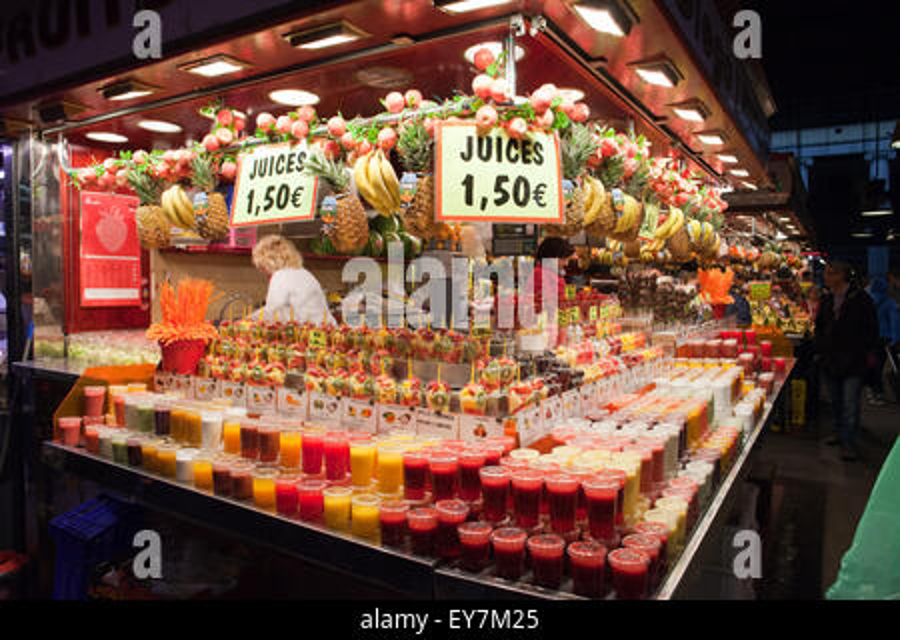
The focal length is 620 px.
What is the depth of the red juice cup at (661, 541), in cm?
177.7
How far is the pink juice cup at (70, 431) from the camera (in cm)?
324.4
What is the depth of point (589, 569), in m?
1.629
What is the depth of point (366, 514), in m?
2.018
